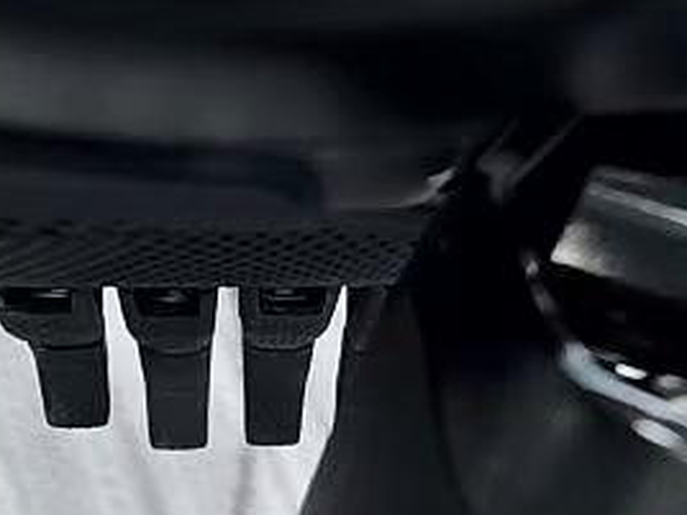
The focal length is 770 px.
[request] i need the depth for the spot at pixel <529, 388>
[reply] 6.8 cm
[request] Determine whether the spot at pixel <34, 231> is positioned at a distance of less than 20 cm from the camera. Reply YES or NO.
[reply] YES
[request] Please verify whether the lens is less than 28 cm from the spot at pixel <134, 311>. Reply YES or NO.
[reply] YES
